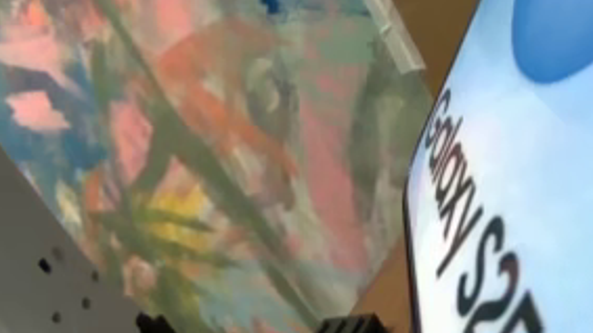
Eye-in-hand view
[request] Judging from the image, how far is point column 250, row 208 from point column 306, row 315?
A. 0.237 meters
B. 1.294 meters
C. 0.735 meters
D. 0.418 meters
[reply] A. 0.237 meters
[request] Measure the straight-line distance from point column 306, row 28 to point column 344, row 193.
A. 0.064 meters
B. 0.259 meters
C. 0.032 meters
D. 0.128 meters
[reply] B. 0.259 meters
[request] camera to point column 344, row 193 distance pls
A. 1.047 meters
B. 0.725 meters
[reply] A. 1.047 meters
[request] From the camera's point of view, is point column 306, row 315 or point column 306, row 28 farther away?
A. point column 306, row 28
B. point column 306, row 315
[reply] B. point column 306, row 315
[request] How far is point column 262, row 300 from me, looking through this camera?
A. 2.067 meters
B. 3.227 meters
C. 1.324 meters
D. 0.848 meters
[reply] C. 1.324 meters
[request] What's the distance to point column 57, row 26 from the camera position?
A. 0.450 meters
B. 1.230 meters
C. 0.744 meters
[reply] B. 1.230 meters
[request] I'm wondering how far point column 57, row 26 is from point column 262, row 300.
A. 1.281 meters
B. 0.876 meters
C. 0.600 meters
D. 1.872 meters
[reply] C. 0.600 meters
